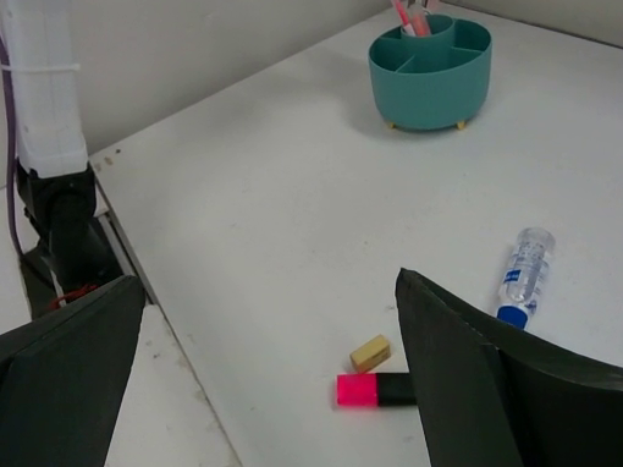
**Question:** For this photo, is the spot at pixel (181,204) or the highlighter at pixel (375,388) closer to the camera?
**Answer:** That's the highlighter at pixel (375,388).

**Question:** In the actual world, the highlighter at pixel (375,388) is how far from the spot at pixel (287,327)? In millimeters, please. Roughly is fine.
**Answer:** About 109mm, straight-line.

**Question:** Range to the spot at pixel (520,220)? In millimeters, please. Roughly is fine.
**Answer:** It's about 498mm away.

**Question:** Would you say the spot at pixel (380,296) is behind the spot at pixel (150,219), depth-wise, from the camera's view? Return a boolean.
**Answer:** False

